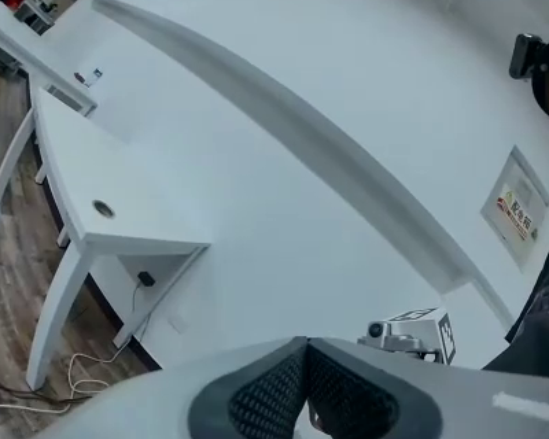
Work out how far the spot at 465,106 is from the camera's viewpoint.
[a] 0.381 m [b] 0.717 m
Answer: b
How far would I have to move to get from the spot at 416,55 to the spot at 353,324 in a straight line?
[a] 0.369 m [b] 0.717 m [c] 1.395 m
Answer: c
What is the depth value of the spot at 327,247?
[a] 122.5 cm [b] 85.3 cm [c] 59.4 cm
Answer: b
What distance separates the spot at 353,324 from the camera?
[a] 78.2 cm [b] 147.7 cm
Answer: a
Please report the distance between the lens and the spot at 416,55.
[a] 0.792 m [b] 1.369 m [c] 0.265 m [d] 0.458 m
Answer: a
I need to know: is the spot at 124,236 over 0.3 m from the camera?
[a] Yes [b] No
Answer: a
